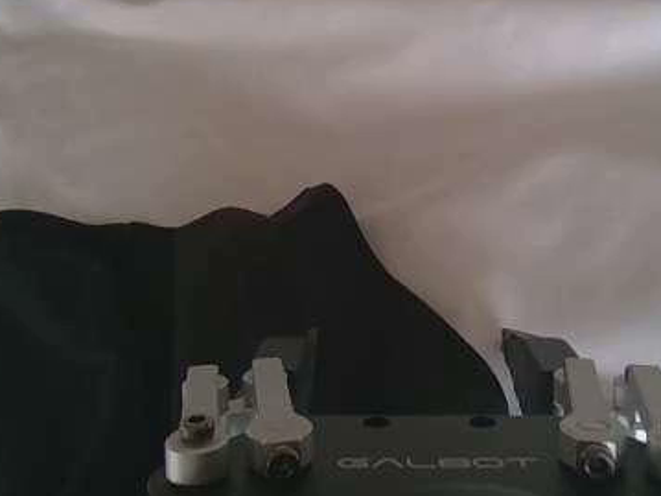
what's the real distance the point at (168, 163) to the black fabric near (74, 369)
Approx. 4.7in.
camera to the black fabric near (74, 369) distance pls
Approx. 10.8in.
Of the point at (39, 201) and the point at (455, 15), which sits deeper in the scene?
The point at (39, 201).
How far off is the point at (46, 137) from whoever took this picture?
Approx. 15.7in.
Does the camera see the point at (15, 251) at a greater distance than the point at (94, 96)?
No.
